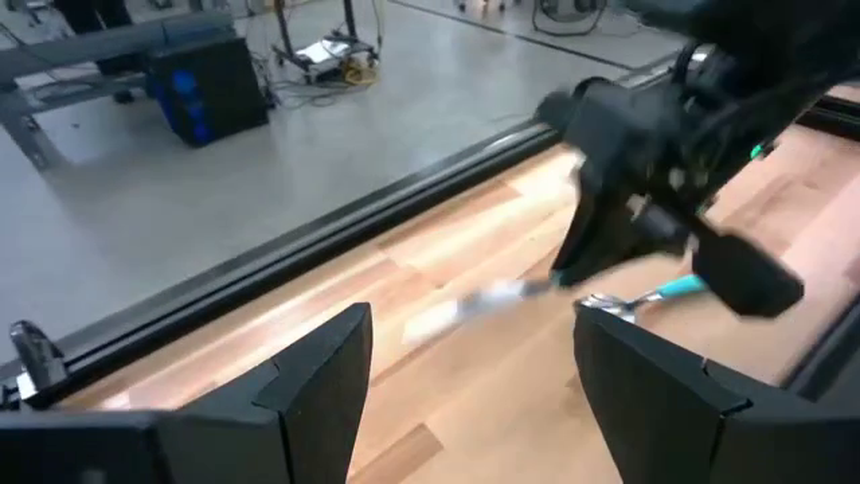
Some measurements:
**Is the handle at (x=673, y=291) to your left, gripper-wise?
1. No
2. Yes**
1

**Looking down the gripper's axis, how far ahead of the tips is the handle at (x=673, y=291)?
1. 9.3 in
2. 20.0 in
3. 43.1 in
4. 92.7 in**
1

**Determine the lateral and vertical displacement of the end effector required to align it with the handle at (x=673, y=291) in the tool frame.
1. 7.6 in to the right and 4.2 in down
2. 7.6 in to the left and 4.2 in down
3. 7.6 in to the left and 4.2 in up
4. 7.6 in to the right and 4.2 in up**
1

